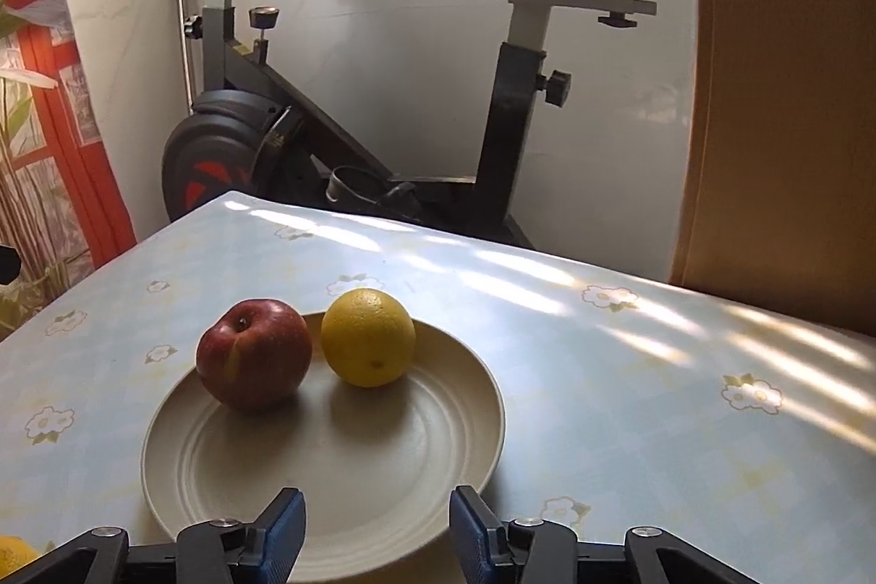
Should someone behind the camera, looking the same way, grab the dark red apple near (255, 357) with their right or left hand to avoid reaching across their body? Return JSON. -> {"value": "left"}
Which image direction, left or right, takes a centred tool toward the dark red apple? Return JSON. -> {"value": "left"}
